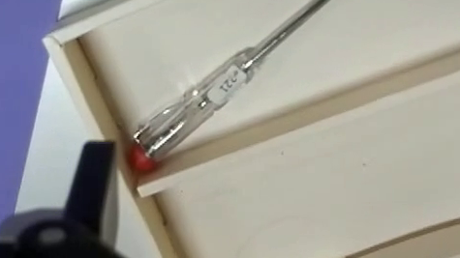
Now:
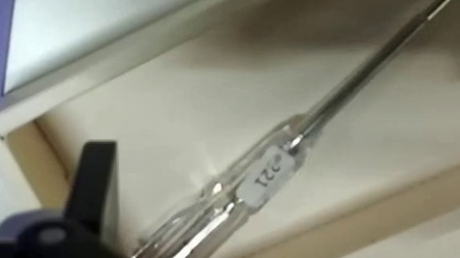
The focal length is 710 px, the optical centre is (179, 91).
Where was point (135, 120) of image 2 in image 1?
[144, 42]
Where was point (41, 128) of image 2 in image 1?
[81, 44]
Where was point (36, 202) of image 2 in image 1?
[79, 88]
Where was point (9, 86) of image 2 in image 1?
[62, 14]
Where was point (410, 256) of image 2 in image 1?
[318, 146]
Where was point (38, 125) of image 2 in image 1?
[79, 41]
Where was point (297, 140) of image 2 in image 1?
[249, 63]
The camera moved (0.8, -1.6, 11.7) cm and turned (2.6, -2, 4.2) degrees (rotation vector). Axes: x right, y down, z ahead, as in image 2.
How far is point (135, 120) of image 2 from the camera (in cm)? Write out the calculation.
In image 1: (144, 42)
Lens distortion: small
Corrected for the turn = (144, 42) rotated by (-2.6, 2, -4.2) degrees = (167, 76)
Shift in y = 76 − 120 = -44 px
Pixels from centre = 76 − 91 = -15 px
Depth = (focal length × move down − pixels from centre × move ahead) ÷ shift = (710 × (-1.6) − (-15) × 11.7) ÷ (-44) = (-1136 − (-175.5)) ÷ (-44) = -960.5 ÷ (-44) = 21.8 cm
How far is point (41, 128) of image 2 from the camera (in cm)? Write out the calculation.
In image 1: (81, 44)
Lens distortion: small
Corrected for the turn = (81, 44) rotated by (-2.6, 2, -4.2) degrees = (104, 83)
Shift in x = 104 − 41 = 63 px
Pixels from centre = 104 − 179 = -75 px
Depth = (focal length × move right − pixels from centre × move ahead) ÷ shift = (710 × 0.8 − (-75) × 11.7) ÷ 63 = (568 − (-877.5)) ÷ 63 = 1445.5 ÷ 63 = 22.9 cm
